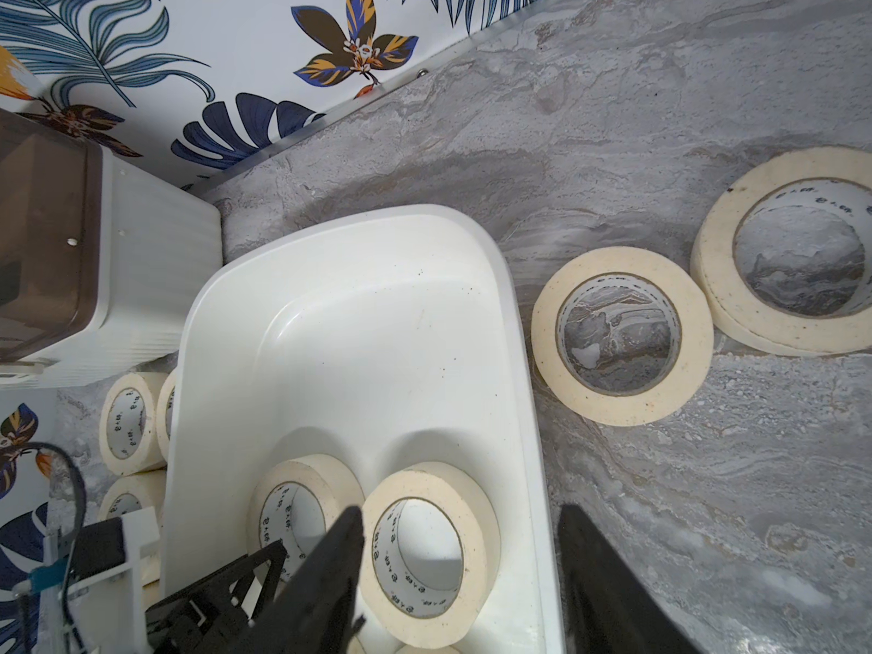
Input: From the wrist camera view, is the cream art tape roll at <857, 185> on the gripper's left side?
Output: No.
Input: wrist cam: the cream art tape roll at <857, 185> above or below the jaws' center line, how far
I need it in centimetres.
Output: Up: 6 centimeters.
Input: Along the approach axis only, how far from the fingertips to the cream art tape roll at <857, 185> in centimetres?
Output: About 17 centimeters.
